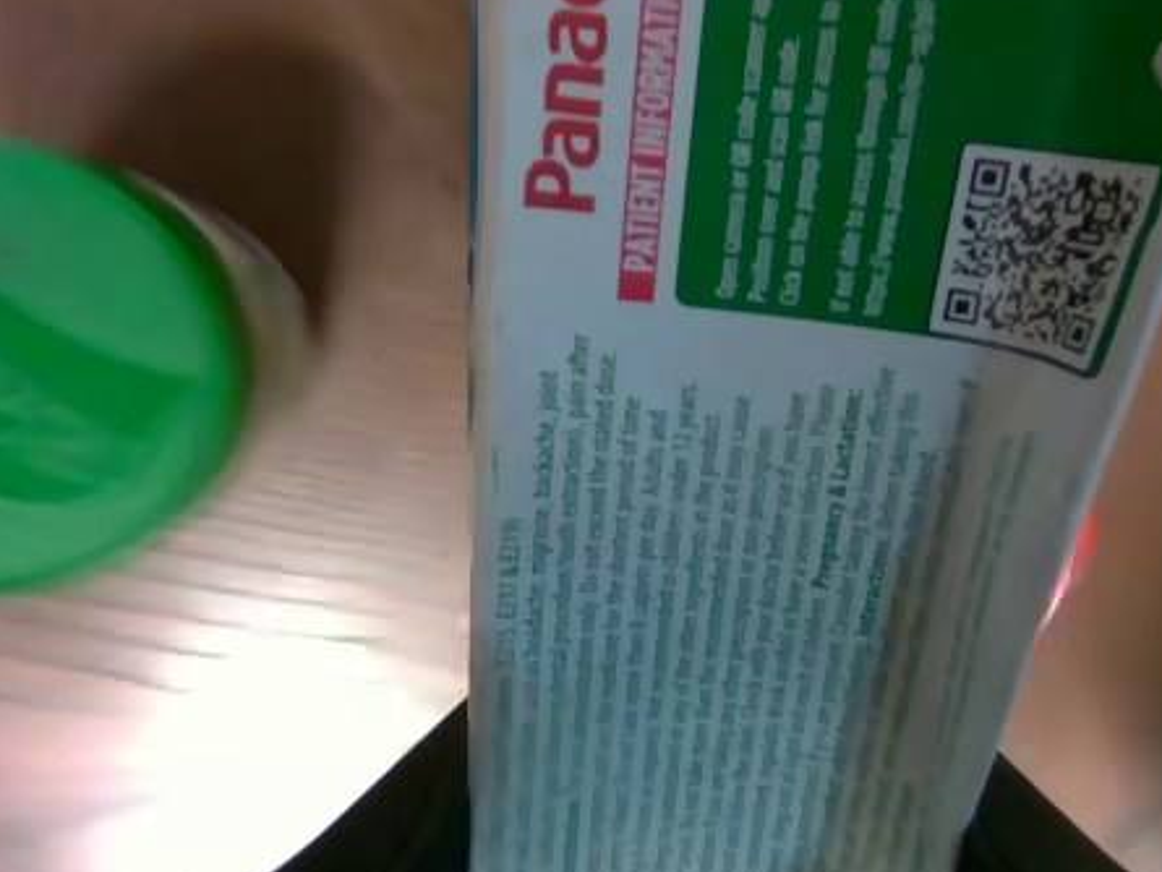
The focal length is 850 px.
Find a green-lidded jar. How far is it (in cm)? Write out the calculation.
Location: (19, 364)
Edges: (86, 160), (86, 578)
Apparent span = 578 - 160 = 418 px
Real span: about 6.1 cm
Depth = focal length * real span / apparent span = 850 * 6.1 / 418 = 12.4 cm
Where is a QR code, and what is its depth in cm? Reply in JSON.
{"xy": [1045, 246], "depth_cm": 6.1}
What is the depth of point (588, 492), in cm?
6.8
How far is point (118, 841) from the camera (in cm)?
21.0
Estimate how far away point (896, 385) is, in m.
0.066
